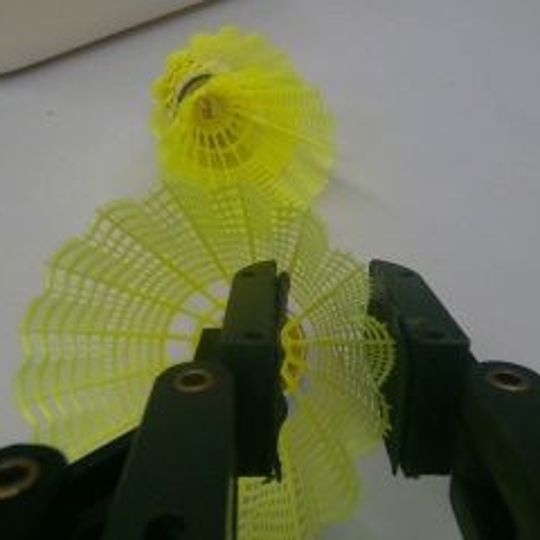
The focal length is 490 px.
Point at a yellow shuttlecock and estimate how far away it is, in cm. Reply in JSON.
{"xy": [241, 120], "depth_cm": 20.3}
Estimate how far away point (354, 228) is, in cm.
19.3
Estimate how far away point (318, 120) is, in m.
0.195
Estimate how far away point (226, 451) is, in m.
0.056
